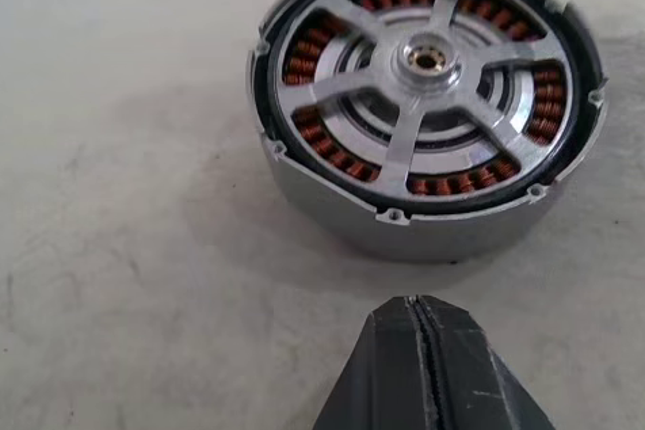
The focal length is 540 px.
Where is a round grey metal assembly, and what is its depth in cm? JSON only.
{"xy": [428, 91], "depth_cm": 12.4}
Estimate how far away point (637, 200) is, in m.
0.148
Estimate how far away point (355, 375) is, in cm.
8.0
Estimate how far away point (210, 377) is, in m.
0.111
